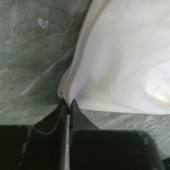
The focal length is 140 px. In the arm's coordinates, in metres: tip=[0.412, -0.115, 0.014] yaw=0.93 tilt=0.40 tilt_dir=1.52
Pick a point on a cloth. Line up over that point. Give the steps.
Cloth: pixel (128, 53)
Going straight down, the gripper lands at: (68, 100)
Offset right in the image ≈ 0.062 m
Offset up in the image ≈ 0.047 m
Image right, in the arm's axes = (cos(yaw), sin(yaw)) = (cos(0.93), sin(0.93)) = (0.598, 0.802)
Image up, in the arm's axes = (-sin(yaw), cos(yaw)) = (-0.802, 0.598)
Move = offset right · image right + offset up · image up = 0.062 · (0.598, 0.802) + 0.047 · (-0.802, 0.598) = (-0.001, 0.078) m
Target = tip + move = (0.412, -0.115) + (-0.001, 0.078) = (0.411, -0.037) m
Distance to move = √((-0.001)² + 0.078²) = 0.078 m
Lined up before moving (within 0.02 m)? 0.078 ≥ 0.02, so no
